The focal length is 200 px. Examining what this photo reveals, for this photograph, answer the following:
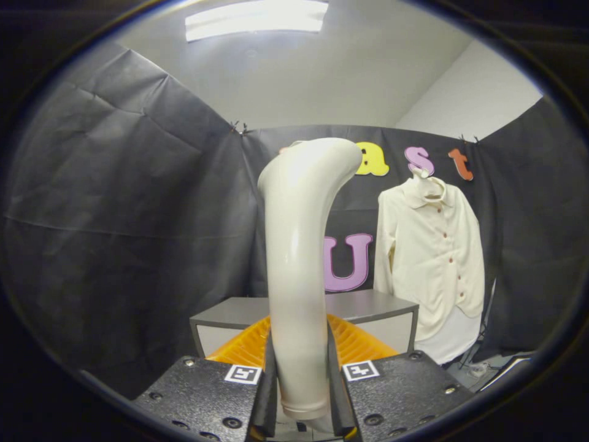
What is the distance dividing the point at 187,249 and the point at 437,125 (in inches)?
95.96

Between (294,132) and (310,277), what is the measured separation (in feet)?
3.753

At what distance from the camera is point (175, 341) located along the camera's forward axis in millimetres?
417

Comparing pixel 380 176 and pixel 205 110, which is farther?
pixel 380 176

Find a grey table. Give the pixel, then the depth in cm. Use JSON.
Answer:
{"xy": [372, 306], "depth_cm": 41.1}

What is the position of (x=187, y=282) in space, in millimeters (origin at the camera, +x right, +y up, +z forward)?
(-332, -213, 529)

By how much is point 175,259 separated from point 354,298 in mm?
547

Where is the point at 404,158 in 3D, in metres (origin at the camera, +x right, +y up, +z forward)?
(0.634, 0.431, 0.998)

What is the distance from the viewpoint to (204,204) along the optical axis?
2.230 ft

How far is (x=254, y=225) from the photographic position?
85.1cm

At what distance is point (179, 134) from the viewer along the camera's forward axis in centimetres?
55.8

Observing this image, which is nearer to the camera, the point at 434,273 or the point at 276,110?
the point at 434,273

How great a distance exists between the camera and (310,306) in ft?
0.327

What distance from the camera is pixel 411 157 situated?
99.5 centimetres

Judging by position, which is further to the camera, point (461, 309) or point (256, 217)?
point (256, 217)

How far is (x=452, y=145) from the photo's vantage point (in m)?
1.017

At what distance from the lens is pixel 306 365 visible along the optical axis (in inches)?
3.19

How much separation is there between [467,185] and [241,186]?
53.80 inches
